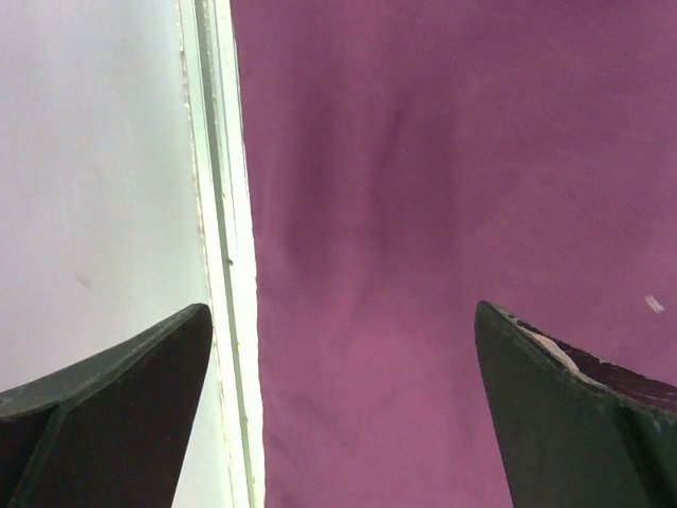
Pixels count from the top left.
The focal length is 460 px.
How far away from the viewer does point (500, 488) sit?
21.8 centimeters.
From where the camera stands, is point (470, 259) or point (259, 439) closer?
Point (470, 259).
Compute the depth of point (361, 158) in camera coordinates.
20.3 centimeters.
Could you estimate how far point (135, 107) is from the camera?
23.1 centimeters.
How far away does point (349, 90) sit from the point where this was shot?
19.8 centimeters.
